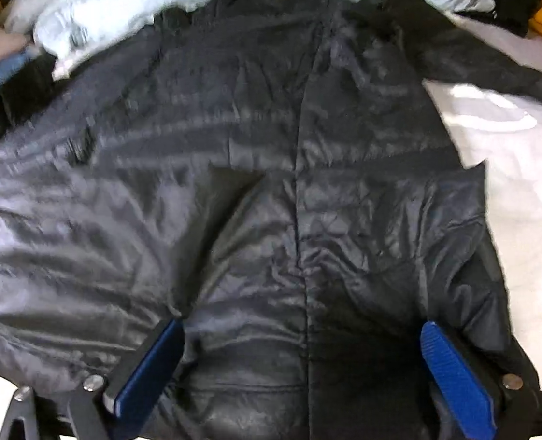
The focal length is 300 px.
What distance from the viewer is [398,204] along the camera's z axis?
121 mm

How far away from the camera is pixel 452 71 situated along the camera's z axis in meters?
0.219

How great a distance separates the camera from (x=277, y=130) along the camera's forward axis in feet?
0.602

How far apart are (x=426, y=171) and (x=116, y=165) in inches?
7.76

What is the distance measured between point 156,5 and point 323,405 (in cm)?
70.3

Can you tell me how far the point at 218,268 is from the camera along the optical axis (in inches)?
5.18

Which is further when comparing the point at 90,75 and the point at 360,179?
the point at 90,75

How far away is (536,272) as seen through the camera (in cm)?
11.0

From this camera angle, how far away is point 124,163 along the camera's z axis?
185 mm

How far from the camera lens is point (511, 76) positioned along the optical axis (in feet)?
0.652

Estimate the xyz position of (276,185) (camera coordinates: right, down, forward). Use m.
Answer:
(0.003, -0.018, 0.156)

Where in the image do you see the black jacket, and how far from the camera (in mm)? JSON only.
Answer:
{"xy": [258, 210], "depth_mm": 143}

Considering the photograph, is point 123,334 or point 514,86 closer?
point 123,334

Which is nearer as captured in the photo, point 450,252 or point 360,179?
point 450,252

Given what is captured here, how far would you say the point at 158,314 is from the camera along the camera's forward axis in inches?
4.75

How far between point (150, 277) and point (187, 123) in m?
0.119

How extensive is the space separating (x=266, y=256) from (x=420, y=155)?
0.354 ft

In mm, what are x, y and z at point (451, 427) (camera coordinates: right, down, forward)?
(64, 76, 73)
